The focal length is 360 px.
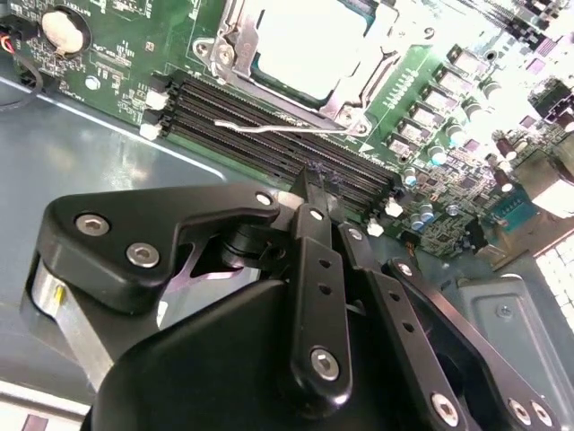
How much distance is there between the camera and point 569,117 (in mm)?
171

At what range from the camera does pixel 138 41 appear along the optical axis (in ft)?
0.593

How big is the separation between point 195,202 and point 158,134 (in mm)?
123

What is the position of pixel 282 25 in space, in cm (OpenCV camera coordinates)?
(-0.1, -8.5, 16.1)

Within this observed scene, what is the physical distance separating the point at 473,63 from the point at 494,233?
0.111 meters

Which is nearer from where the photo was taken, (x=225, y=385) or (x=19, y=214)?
(x=225, y=385)

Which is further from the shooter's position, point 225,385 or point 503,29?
point 503,29

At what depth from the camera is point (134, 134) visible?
8.34 inches

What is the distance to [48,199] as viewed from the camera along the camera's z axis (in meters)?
0.163

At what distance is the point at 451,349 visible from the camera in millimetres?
95

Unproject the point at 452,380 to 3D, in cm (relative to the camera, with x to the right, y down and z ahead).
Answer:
(4.3, 4.3, 9.1)

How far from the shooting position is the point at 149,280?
0.222 ft

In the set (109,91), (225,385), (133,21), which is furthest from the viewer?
(109,91)

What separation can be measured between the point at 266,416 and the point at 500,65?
18.5cm

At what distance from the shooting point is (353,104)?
186 mm

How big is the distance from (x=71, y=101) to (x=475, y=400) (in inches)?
9.35

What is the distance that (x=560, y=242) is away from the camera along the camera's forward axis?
0.620 ft
